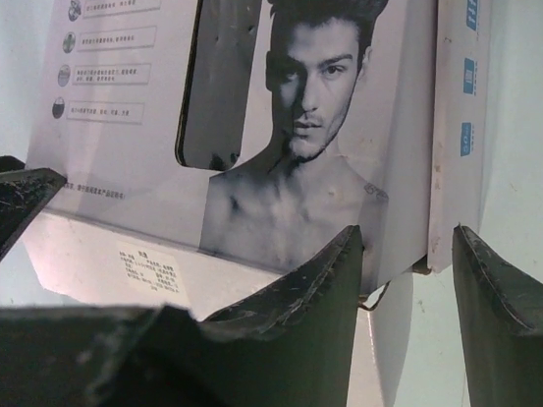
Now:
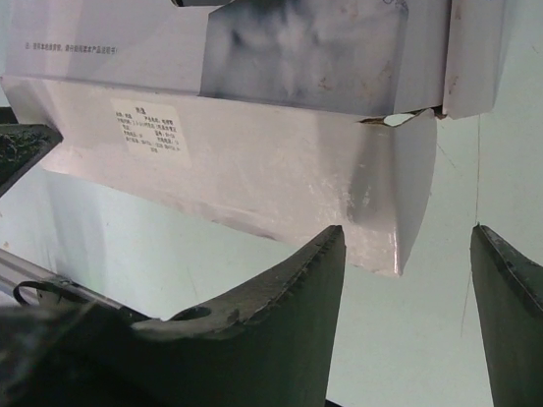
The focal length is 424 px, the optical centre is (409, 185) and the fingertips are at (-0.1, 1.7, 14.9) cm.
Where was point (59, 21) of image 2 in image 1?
[74, 162]
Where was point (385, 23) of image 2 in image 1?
[367, 210]
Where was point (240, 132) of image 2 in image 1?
[235, 287]
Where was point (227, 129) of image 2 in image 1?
[224, 283]
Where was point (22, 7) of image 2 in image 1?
[42, 144]
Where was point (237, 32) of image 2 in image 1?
[235, 198]
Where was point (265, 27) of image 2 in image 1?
[260, 197]
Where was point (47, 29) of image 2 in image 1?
[63, 167]
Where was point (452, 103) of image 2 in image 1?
[435, 260]
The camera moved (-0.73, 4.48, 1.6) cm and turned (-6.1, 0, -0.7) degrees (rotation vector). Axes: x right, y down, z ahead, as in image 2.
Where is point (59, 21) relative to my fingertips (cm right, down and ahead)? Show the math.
In image 1: (74, 162)
Lens distortion: small
With the camera's turn undone = (74, 162) rotated by (6.1, 0, 0.7) degrees = (71, 112)
Shift in y = 112 − 21 = 91 px
Pixels from centre = 112 − 185 = -73 px
Depth = (focal length × move down − pixels from centre × move ahead) / shift = (424 × 4.48 − (-73) × 1.6) / 91 = (1899.52 − (-116.8)) / 91 = 2016.32 / 91 = 22.2 cm
Right of the camera ≈ -18.6 cm
Down from the camera ≈ -8.7 cm
Offset = (right, down, depth) − fingertips = (-18.6, -8.7, 22.2) − (-0.1, 1.7, 14.9) = (-18.5, -10.4, 7.3) cm
Between the fingers? no
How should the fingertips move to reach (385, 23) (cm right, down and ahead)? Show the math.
In image 1: (367, 210)
Lens distortion: small
With the camera's turn undone = (367, 210) rotated by (6.1, 0, 0.7) degrees = (367, 164)
Shift in y = 164 − 23 = 141 px
Pixels from centre = 164 − 185 = -21 px
Depth = (focal length × move down − pixels from centre × move ahead) / shift = (424 × 4.48 − (-21) × 1.6) / 141 = (1899.52 − (-33.6)) / 141 = 1933.12 / 141 = 13.7 cm
Right of the camera = (x − centre x) × depth / focal length = (385 − 409) × 13.7 / 424 = -0.8 cm
Down from the camera = (y − centre y) × depth / focal length = (23 − 185) × 13.7 / 424 = -5.2 cm
Offset = (right, down, depth) − fingertips = (-0.8, -5.2, 13.7) − (-0.1, 1.7, 14.9) = (-0.7, -6.9, -1.2) cm
Between the fingers? no
